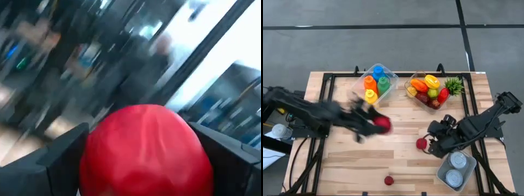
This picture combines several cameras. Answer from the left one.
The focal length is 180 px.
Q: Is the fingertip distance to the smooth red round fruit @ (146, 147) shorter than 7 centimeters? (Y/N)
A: Y.
